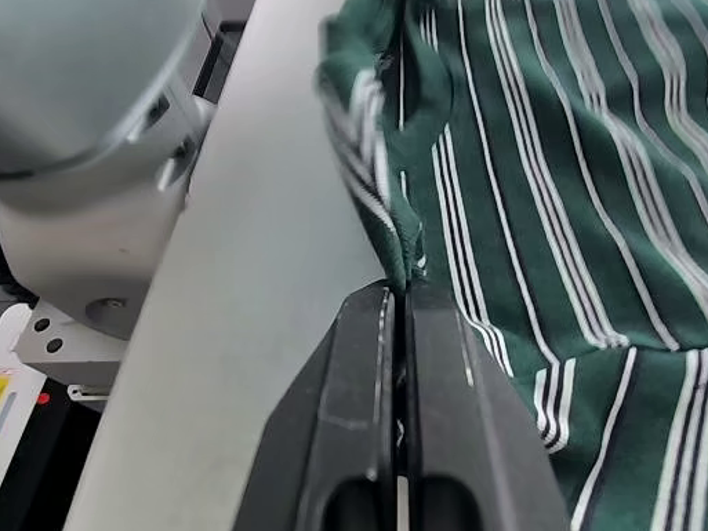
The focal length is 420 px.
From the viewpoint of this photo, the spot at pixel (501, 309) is 13.2 centimetres away.
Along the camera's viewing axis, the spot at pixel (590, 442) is 10.4 centimetres out.
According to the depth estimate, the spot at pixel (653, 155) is 15.8 centimetres from the camera.
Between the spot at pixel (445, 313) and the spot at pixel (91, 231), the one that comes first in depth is the spot at pixel (445, 313).
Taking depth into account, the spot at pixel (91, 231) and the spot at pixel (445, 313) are 18.5 centimetres apart.
